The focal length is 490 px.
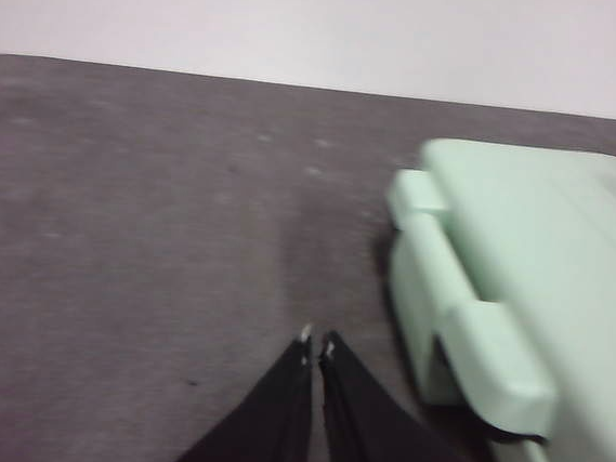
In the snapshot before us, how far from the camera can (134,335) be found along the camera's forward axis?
27.3 centimetres

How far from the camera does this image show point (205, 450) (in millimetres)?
74

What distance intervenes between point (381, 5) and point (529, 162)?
400 mm

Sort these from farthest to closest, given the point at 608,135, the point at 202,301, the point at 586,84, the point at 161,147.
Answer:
the point at 586,84 → the point at 608,135 → the point at 161,147 → the point at 202,301

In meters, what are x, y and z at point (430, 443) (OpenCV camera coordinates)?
(0.019, 0.032, 0.075)

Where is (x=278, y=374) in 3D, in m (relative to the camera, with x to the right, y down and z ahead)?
(-0.006, 0.028, 0.097)

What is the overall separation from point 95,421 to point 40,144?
0.31 meters

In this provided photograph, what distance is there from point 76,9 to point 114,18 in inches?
1.77

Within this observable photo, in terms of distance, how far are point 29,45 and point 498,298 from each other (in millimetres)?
666

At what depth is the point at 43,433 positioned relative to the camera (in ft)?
0.72

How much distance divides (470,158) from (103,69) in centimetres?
51.8

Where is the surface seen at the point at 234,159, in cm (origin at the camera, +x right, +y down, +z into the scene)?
(-7.1, -6.9, 47.3)

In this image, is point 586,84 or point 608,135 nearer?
point 608,135

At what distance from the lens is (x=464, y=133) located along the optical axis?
0.61 metres

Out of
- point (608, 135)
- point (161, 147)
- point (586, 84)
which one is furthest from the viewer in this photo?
point (586, 84)

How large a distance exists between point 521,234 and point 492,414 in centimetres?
10.1

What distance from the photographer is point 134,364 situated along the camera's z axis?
10.15 inches

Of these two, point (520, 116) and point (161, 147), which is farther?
point (520, 116)

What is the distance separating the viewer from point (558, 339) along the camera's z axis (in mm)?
186

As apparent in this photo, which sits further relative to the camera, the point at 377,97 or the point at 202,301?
the point at 377,97

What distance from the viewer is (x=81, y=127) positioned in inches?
19.31

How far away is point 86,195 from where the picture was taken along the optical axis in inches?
15.23

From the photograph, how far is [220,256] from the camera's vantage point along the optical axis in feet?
1.12
